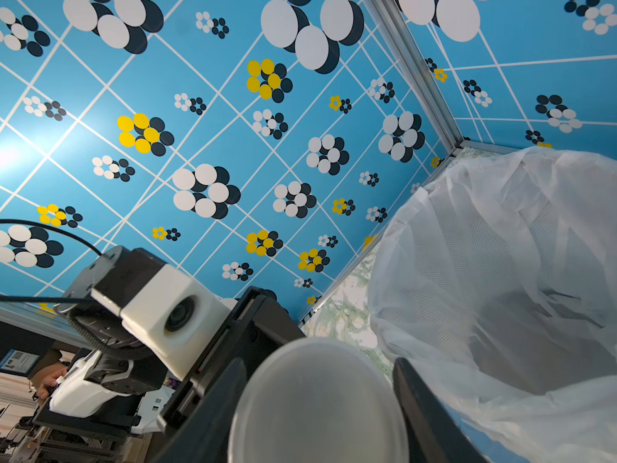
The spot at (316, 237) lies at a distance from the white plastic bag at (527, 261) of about 48.3 centimeters.
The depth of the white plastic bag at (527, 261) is 34.8 centimeters.
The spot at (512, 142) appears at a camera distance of 58.5 centimeters.
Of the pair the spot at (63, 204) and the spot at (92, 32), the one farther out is the spot at (63, 204).
